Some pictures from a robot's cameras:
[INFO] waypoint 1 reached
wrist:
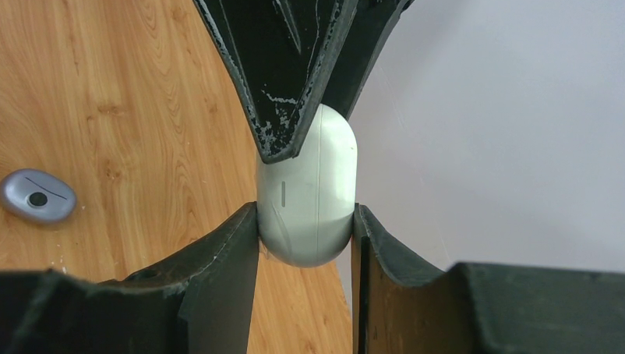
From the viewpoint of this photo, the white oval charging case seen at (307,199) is 12.4cm away.
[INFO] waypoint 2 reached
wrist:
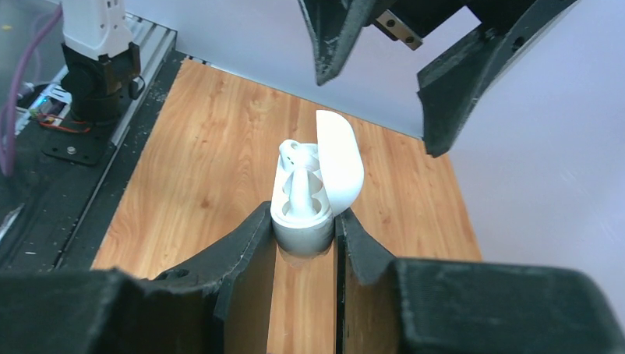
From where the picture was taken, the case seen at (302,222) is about 11.5cm away.
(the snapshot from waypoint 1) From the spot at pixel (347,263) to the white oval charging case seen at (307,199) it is 62.2cm.
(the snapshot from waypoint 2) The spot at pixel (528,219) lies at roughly 64.9cm from the camera.
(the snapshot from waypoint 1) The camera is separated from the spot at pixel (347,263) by 71.6cm.
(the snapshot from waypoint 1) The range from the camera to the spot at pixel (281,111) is 10.7cm.
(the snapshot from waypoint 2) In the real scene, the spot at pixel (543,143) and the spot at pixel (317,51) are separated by 67.8cm, point to point.
